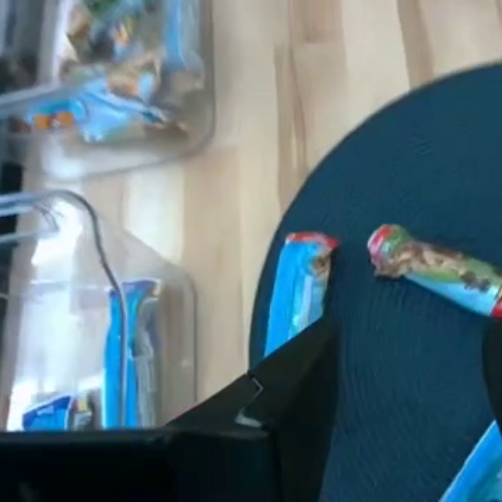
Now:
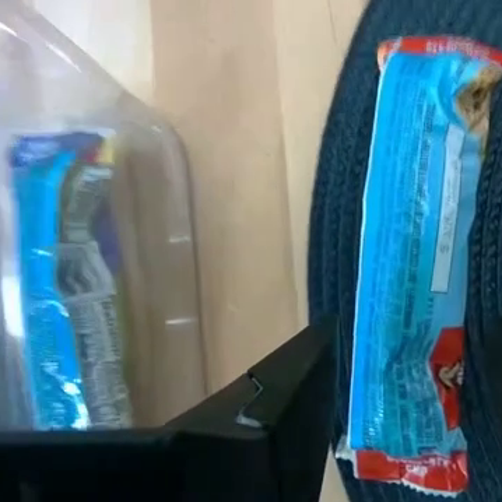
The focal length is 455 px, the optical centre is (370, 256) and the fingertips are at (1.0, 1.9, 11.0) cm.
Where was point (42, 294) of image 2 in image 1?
[122, 356]
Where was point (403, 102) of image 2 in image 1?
[289, 264]
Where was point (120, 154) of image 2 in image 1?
[163, 291]
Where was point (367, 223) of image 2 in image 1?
[271, 317]
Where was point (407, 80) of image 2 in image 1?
[291, 254]
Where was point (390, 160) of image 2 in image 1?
[281, 290]
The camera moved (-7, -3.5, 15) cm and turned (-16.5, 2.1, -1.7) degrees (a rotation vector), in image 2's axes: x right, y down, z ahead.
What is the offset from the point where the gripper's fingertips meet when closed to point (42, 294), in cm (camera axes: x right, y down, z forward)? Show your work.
In image 1: (122, 356)
Lens distortion: small
Corrected for the turn = (122, 356) rotated by (16.5, -2.1, 1.7) degrees = (104, 216)
Shift in y = 216 - 294 = -78 px
Pixels from centre = 216 - 256 = -40 px
Depth = (focal length * move down - pixels from centre * move ahead) / shift = (455 * (-3.5) - (-40) * 15) / (-78) = (-1592.5 - (-600)) / (-78) = -992.5 / (-78) = 12.7 cm
Right of the camera: about -9.3 cm
Down from the camera: about 1.1 cm
Offset = (right, down, depth) - fingertips = (-9.3, 1.1, 12.7) - (1.0, 1.9, 11.0) = (-10.3, -0.8, 1.7) cm
Between the fingers? no
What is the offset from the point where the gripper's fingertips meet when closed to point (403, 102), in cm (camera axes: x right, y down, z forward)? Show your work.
In image 1: (289, 264)
Lens distortion: small
Corrected for the turn = (289, 264) rotated by (16.5, -2.1, 1.7) degrees = (270, 127)
Shift in x = 270 - 403 = -133 px
Pixels from centre = 270 - 370 = -100 px
Depth = (focal length * move right - pixels from centre * move ahead) / shift = (455 * (-7) - (-100) * 15) / (-133) = (-3185 - (-1500)) / (-133) = -1685 / (-133) = 12.7 cm
Right of the camera = (x - centre x) * depth / focal length = (403 - 370) * 12.7 / 455 = 0.9 cm
Down from the camera = (y - centre y) * depth / focal length = (102 - 256) * 12.7 / 455 = -4.3 cm
Offset = (right, down, depth) - fingertips = (0.9, -4.3, 12.7) - (1.0, 1.9, 11.0) = (-0.1, -6.2, 1.7) cm
Between the fingers? no
